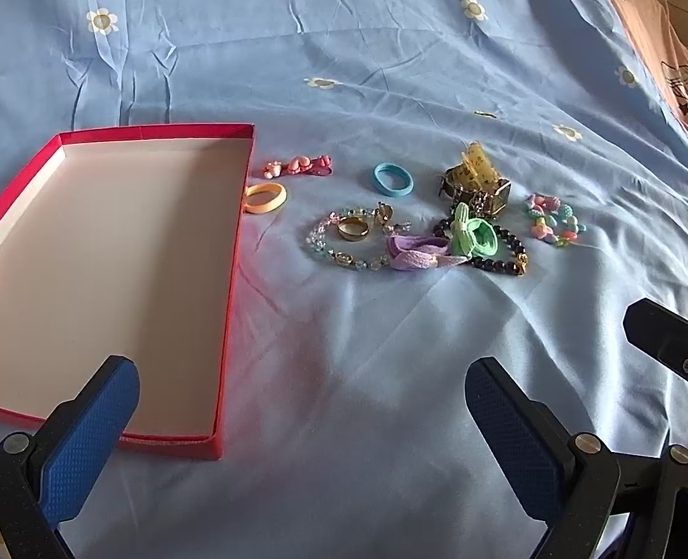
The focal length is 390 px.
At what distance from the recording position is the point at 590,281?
0.770 feet

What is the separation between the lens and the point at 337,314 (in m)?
0.22

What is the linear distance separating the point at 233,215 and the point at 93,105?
31.7cm

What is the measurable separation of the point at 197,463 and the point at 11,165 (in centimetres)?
42.6

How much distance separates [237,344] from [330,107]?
0.31 meters

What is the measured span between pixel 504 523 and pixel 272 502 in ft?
0.33

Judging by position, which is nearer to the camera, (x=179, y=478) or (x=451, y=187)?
(x=179, y=478)

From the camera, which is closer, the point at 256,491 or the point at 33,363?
the point at 256,491

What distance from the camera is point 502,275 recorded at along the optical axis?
25.3cm

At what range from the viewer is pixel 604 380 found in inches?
6.94

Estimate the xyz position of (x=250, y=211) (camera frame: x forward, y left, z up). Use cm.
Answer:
(28.7, 7.0, 5.1)

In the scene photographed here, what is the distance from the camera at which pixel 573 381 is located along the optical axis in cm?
17.8

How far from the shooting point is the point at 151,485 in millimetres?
144

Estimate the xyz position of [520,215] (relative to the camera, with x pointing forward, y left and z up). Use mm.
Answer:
(302, -150, 51)

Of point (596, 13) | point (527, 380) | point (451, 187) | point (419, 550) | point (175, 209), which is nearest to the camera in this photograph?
point (419, 550)

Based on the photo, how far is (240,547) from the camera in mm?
129

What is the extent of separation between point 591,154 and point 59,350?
1.708ft

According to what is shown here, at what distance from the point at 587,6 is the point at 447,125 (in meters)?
0.55

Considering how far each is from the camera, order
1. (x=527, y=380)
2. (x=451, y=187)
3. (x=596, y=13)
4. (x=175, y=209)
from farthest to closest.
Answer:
(x=596, y=13)
(x=451, y=187)
(x=175, y=209)
(x=527, y=380)

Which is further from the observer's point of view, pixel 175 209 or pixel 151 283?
pixel 175 209

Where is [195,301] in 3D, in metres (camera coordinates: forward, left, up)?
(0.221, 0.088, -0.014)

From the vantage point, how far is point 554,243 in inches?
10.99

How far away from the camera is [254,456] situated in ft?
0.53
